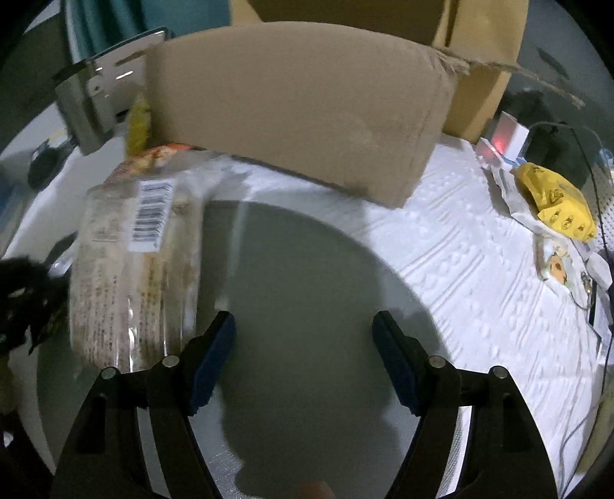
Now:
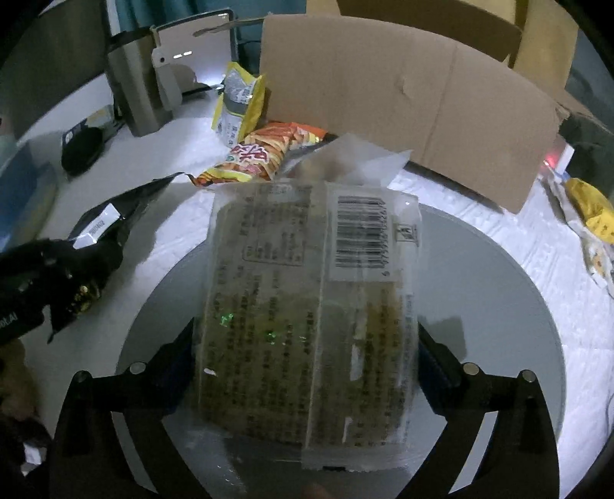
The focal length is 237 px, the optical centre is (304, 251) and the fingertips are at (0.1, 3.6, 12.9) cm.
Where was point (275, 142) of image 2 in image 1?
[141, 160]
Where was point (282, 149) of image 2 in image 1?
[145, 165]
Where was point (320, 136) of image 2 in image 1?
[185, 148]
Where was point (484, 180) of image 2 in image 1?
[338, 167]
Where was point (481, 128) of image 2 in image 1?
[320, 109]
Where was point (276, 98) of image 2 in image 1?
[159, 119]
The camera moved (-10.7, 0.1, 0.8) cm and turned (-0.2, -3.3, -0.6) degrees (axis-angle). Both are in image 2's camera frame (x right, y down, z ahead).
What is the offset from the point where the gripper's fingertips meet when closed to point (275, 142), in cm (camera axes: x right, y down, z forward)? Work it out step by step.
Same point in image 1: (141, 160)
Lens distortion: too large to triangulate
Depth ≈ 15.2 cm
Right of the camera ≈ -2.1 cm
Down from the camera ≈ -7.5 cm
Offset = (right, down, depth) - fingertips = (-2.1, -7.5, 15.2) - (0.1, 3.6, 12.9) = (-2.2, -11.1, 2.3) cm
Would the fingertips close on that exact spot? no
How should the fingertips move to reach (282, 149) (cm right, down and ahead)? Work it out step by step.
Same point in image 1: (145, 165)
Lens distortion: too large to triangulate
Depth ≈ 15.5 cm
Right of the camera ≈ -1.6 cm
Down from the camera ≈ -7.1 cm
Offset = (right, down, depth) - fingertips = (-1.6, -7.1, 15.5) - (0.1, 3.6, 12.9) = (-1.7, -10.7, 2.6) cm
Would the fingertips close on that exact spot? no
